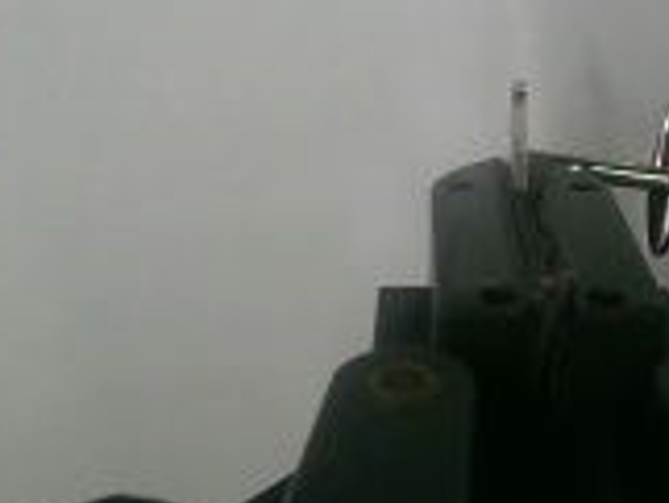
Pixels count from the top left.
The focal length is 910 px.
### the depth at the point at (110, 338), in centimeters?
16.7 centimeters

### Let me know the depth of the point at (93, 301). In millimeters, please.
166 millimeters

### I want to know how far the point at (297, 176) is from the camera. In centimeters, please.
15.3 centimeters

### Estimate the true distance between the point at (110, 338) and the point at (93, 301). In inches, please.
0.3 inches

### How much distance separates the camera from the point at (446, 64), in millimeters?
143 millimeters

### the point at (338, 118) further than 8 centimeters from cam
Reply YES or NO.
YES

